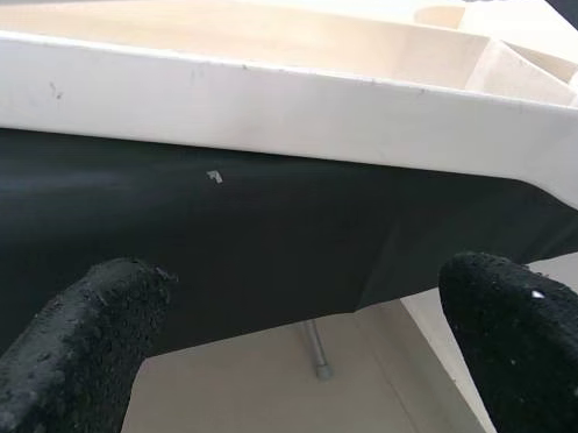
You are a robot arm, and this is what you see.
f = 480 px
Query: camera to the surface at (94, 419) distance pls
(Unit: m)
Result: 0.065m.
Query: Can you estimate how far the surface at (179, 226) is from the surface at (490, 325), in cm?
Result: 9.8cm.
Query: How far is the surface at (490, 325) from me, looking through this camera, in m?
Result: 0.083m.
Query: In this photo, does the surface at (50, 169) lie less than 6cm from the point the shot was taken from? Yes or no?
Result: No.
